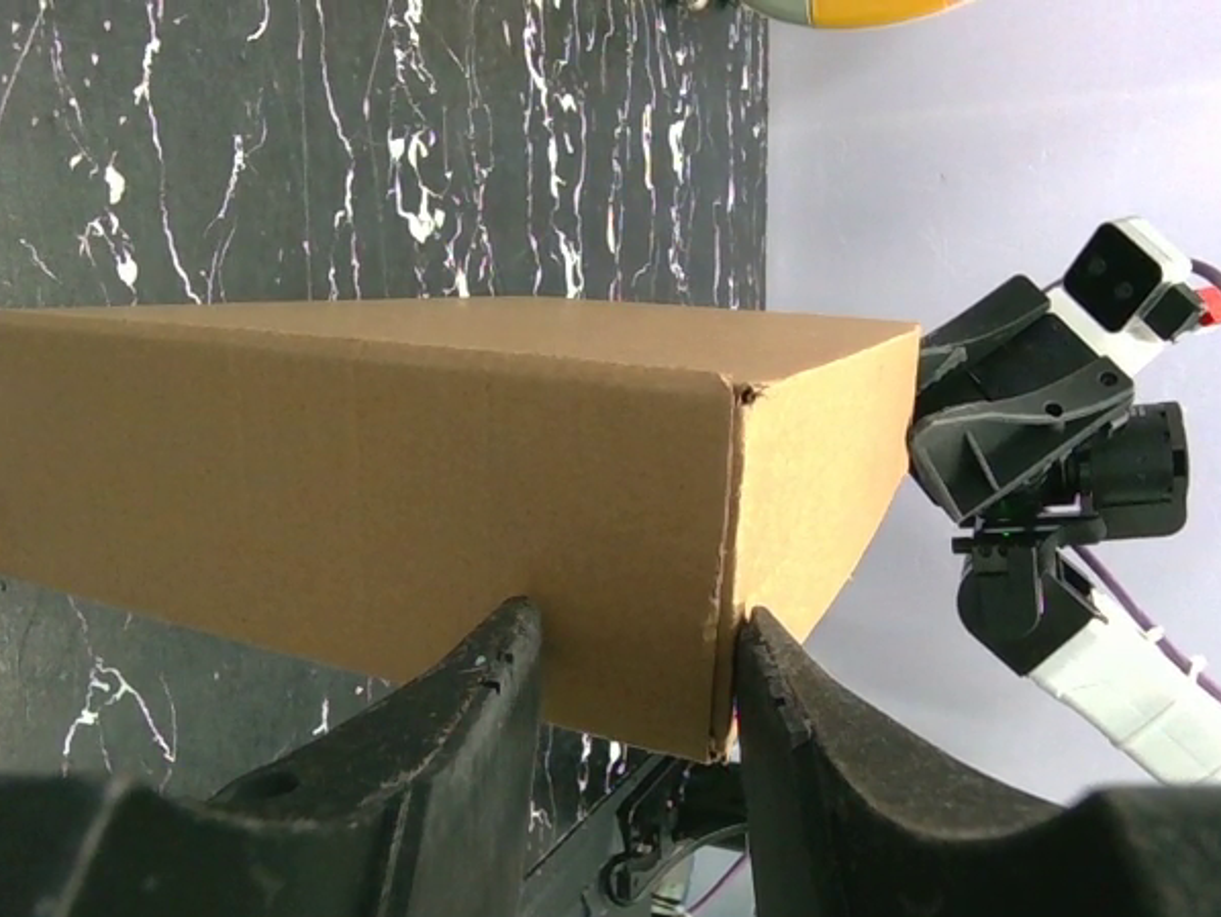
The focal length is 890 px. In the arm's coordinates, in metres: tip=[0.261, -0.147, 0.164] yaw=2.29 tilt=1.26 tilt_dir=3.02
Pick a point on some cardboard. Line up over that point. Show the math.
Cardboard: at (295, 474)
Going straight down, the gripper lands at: (15, 519)
Error right in the image ~ -0.011 m, after correcting for the viewing angle (in raw pixels, the point is right of the landing spot)
Error up in the image ~ 0.020 m
Image right, in the arm's axes = (cos(yaw), sin(yaw)) = (cos(2.29), sin(2.29)) = (-0.659, 0.752)
Image up, in the arm's axes = (-sin(yaw), cos(yaw)) = (-0.752, -0.659)
Move = error right * image right + error up * image up = -0.011 * (-0.659, 0.752) + 0.020 * (-0.752, -0.659) = (-0.008, -0.021) m
Target = tip + move = (0.261, -0.147) + (-0.008, -0.021) = (0.253, -0.168) m
Distance to move = sqrt((-0.008)**2 + (-0.021)**2) = 0.022 m
Already lined up (within 0.02 m)? 0.022 >= 0.02, so no
